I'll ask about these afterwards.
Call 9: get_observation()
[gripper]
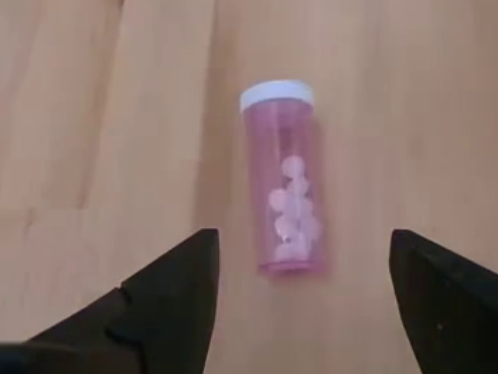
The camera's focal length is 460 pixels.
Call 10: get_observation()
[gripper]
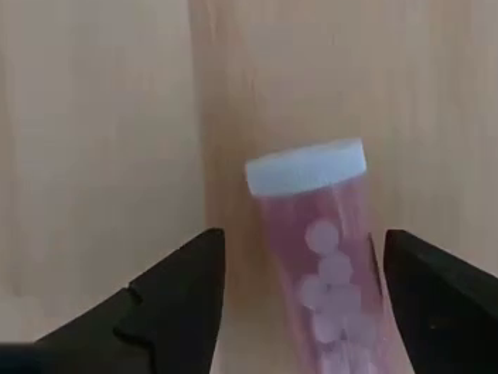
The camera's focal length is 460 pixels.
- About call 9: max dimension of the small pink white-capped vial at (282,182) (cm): 6.3
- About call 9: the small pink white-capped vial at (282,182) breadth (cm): 2.5
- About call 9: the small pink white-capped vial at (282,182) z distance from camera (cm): 16.4
